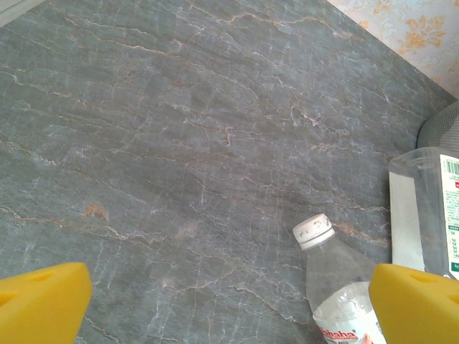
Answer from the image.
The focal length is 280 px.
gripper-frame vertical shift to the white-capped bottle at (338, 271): 89 mm down
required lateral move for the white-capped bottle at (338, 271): Right
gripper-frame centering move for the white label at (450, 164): 211 mm right and 38 mm down
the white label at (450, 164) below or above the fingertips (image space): Above
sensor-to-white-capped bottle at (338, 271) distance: 213 mm
